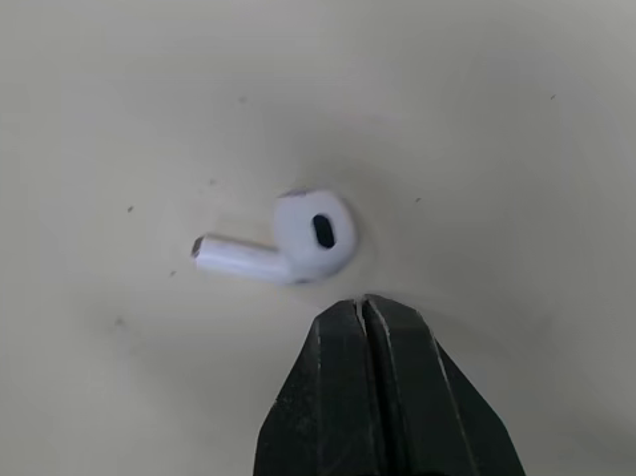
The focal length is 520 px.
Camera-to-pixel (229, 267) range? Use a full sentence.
Pixel (229, 267) sits 9.9 centimeters from the camera.
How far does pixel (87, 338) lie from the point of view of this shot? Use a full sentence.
As far as I can tell, pixel (87, 338) is 10.4 centimeters from the camera.
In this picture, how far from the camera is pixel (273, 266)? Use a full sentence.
Pixel (273, 266) lies at roughly 9.8 centimeters from the camera.
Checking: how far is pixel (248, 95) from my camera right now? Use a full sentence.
The range from the camera to pixel (248, 95) is 9.7 centimeters.
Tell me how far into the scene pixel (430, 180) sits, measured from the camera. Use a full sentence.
The image puts pixel (430, 180) at a depth of 9.6 centimeters.
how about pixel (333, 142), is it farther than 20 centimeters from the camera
Nope
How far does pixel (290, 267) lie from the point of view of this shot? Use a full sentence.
Looking through the camera, pixel (290, 267) is about 9.7 centimeters away.
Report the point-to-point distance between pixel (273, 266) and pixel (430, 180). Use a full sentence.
Measured in 3D, the distance from pixel (273, 266) to pixel (430, 180) is 3.3 centimeters.
